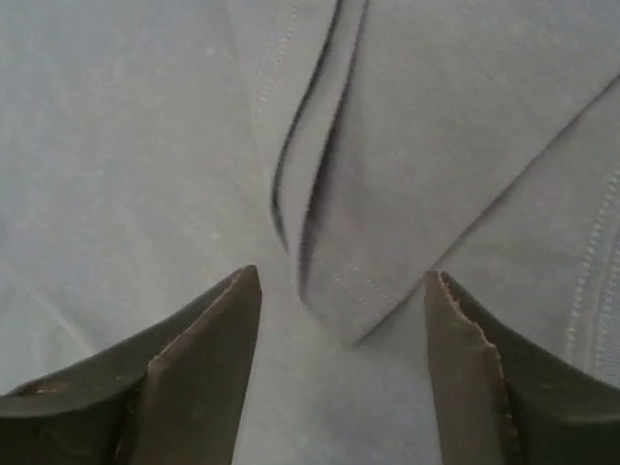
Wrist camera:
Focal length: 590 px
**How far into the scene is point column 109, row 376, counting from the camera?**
about 8.3 centimetres

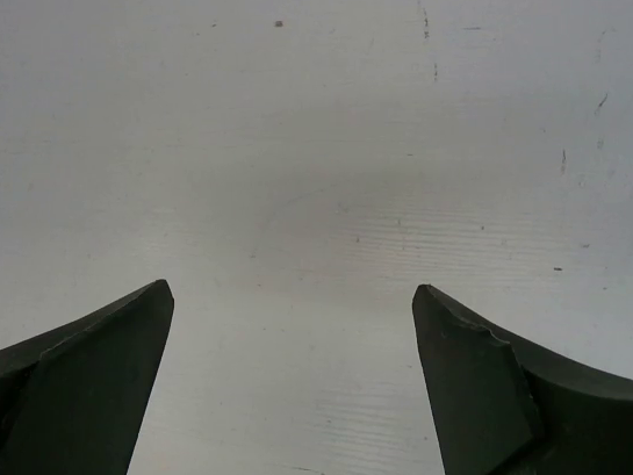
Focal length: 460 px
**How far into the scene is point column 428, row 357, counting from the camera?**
about 13.6 centimetres

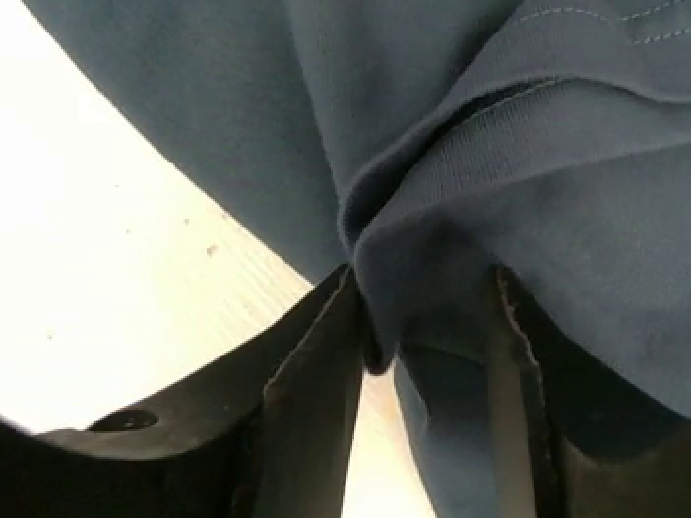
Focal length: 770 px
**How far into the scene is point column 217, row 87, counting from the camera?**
about 15.0 centimetres

